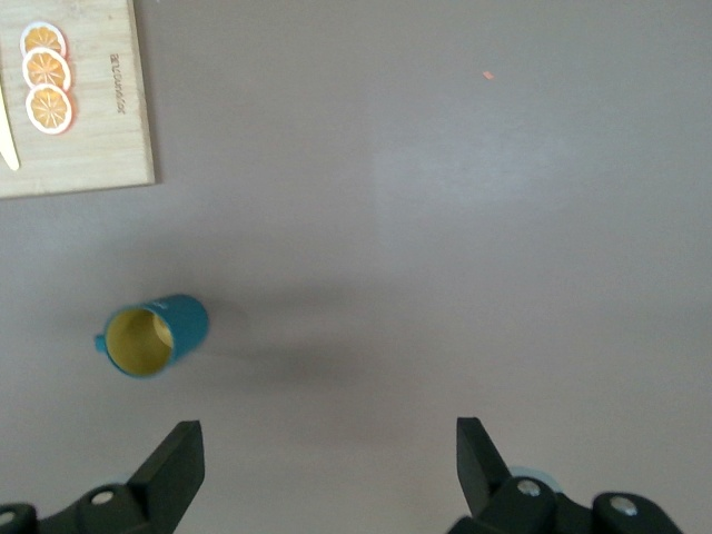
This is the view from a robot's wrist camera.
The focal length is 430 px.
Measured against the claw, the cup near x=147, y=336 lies left.
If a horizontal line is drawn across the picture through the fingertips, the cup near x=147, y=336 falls above it.
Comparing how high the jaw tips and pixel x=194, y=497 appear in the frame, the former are higher.
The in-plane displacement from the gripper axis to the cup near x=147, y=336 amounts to 25.0 centimeters to the left and 6.7 centimeters down.
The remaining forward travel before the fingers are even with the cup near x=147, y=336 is 36.7 centimeters.
